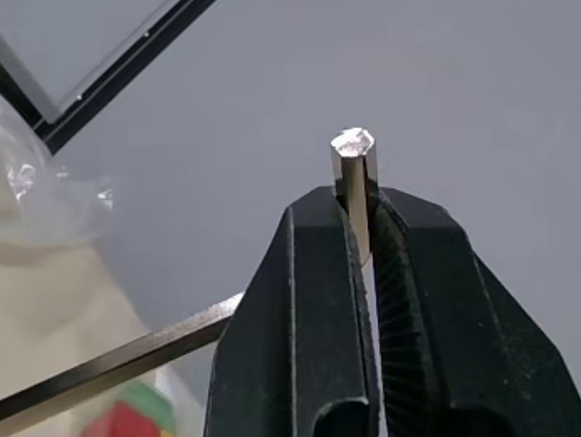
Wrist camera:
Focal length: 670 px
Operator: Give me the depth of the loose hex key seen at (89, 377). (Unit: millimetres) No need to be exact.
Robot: 106 mm
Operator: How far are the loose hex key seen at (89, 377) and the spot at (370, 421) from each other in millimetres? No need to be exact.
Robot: 59 mm
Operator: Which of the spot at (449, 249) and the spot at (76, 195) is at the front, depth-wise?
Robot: The spot at (449, 249)
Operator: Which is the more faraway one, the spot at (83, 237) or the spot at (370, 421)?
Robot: The spot at (83, 237)
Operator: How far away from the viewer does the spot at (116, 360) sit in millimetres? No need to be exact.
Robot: 106 mm
